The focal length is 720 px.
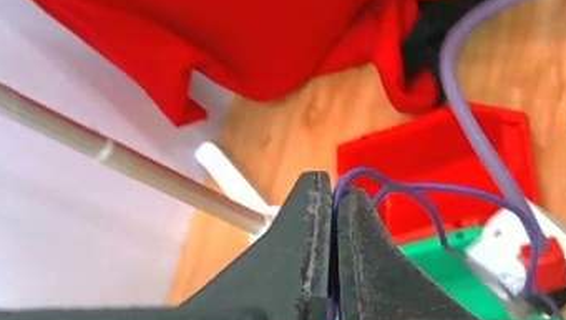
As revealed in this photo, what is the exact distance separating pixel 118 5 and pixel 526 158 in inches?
16.11

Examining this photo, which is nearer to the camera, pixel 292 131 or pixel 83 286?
pixel 83 286

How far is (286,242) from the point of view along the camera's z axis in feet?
0.349

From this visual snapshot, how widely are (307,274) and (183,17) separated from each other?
650mm

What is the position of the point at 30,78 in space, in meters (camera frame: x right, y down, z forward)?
(-0.261, -0.086, 0.762)

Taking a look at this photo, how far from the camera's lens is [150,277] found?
0.882 meters

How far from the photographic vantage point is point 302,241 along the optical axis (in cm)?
10.8

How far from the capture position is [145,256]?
87.6 centimetres

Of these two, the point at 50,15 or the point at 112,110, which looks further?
the point at 112,110

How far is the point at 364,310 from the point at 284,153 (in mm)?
783

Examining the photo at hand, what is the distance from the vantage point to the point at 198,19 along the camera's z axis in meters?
0.723

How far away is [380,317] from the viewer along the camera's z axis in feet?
0.260

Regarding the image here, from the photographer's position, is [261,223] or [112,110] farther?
[112,110]

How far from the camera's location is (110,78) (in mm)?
834

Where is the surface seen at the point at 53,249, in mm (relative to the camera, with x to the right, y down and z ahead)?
(-240, 93, 786)

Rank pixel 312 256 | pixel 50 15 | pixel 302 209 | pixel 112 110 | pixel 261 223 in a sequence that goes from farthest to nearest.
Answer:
pixel 112 110, pixel 261 223, pixel 50 15, pixel 302 209, pixel 312 256

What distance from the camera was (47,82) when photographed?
777 millimetres

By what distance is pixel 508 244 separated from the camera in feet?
1.137

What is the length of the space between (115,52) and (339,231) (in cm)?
65.5

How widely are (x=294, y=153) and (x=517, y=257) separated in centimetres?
52.7

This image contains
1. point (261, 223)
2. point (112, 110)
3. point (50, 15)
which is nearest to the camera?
point (50, 15)

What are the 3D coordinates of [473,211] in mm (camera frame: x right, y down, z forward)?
(182, 48, 675)

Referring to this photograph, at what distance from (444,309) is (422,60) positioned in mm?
659
